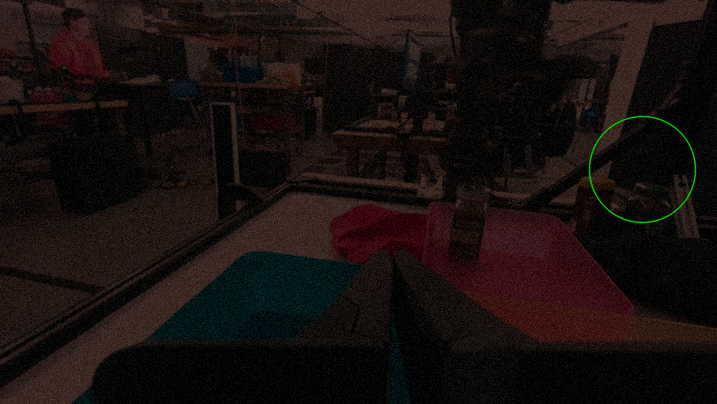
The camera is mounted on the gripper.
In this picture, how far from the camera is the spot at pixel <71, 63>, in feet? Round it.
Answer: Approximately 11 feet.
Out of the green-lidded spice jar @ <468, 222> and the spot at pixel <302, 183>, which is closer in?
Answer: The green-lidded spice jar @ <468, 222>.
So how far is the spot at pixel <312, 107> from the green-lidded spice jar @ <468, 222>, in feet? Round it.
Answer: Approximately 15 feet.
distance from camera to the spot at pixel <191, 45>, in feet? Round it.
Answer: Approximately 15 feet.
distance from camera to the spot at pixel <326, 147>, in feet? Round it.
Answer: Approximately 16 feet.
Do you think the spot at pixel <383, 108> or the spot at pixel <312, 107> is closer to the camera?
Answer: The spot at pixel <383, 108>.
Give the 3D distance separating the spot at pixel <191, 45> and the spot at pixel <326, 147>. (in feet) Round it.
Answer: Approximately 7 feet.
